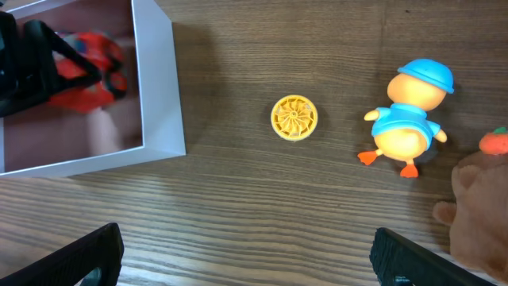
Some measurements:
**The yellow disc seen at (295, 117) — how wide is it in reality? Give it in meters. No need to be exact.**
0.05 m

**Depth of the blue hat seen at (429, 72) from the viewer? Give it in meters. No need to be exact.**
0.24 m

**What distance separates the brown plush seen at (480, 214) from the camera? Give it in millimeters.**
220 mm

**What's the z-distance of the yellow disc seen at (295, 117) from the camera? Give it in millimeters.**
285 mm

